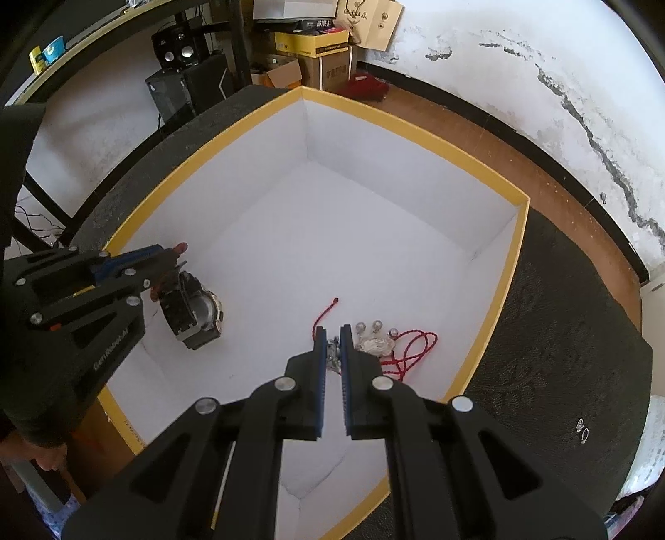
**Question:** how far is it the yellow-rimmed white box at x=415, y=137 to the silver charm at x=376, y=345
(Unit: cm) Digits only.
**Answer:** 18

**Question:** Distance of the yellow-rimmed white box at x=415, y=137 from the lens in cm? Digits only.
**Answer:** 19

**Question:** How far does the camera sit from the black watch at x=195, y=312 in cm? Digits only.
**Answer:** 18

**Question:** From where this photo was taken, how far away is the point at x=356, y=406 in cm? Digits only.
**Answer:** 7

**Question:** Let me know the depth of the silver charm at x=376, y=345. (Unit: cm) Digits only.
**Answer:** 21

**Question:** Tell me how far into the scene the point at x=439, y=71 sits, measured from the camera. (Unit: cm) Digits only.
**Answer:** 98

